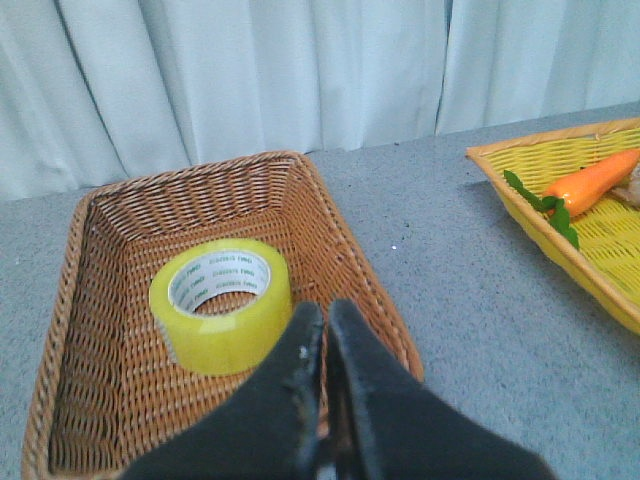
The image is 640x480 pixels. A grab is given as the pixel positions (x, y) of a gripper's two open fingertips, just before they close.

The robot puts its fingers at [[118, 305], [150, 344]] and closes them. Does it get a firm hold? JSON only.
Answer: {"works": false, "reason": "finger_hits_object"}

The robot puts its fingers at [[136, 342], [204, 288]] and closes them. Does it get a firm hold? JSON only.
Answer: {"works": false, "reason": "finger_hits_object"}

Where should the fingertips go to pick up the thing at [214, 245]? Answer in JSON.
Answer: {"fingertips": [[128, 319], [215, 307]]}

